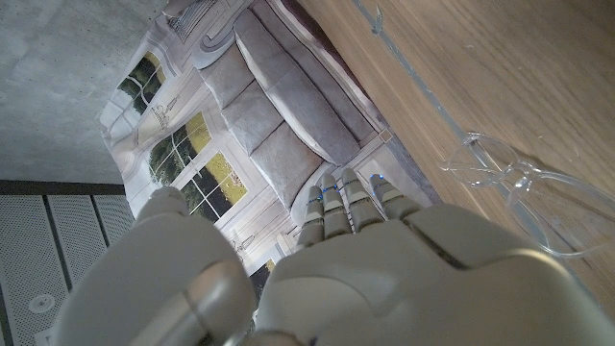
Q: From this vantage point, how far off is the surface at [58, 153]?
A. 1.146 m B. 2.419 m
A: A. 1.146 m
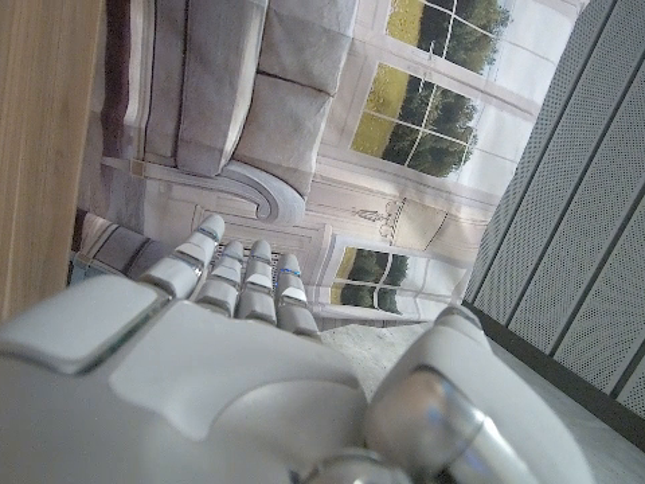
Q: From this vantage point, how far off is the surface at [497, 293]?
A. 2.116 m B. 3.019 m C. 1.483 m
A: C. 1.483 m
